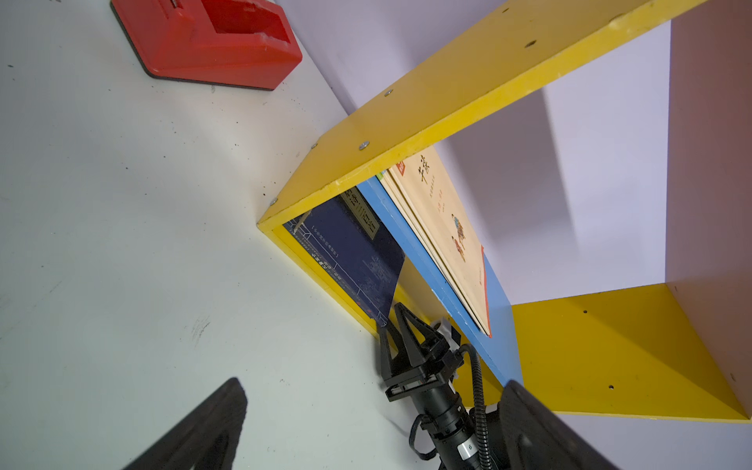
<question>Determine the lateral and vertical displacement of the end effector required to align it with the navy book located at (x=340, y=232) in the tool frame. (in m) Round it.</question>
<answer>left by 0.04 metres, down by 0.06 metres</answer>
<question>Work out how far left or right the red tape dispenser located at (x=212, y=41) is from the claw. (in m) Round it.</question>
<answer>left by 0.14 metres</answer>
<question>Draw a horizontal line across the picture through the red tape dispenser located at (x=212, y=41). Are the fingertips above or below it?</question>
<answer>below</answer>
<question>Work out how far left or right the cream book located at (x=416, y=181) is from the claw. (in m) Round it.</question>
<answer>right by 0.04 metres</answer>
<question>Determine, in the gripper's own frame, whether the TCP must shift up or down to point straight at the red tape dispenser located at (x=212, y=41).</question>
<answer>up</answer>
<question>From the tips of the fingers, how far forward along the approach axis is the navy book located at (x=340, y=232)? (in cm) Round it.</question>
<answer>25 centimetres</answer>
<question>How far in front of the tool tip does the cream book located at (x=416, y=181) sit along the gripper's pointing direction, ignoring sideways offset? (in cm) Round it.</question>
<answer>21 centimetres</answer>
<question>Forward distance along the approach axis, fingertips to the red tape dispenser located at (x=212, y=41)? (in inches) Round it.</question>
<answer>9 inches</answer>
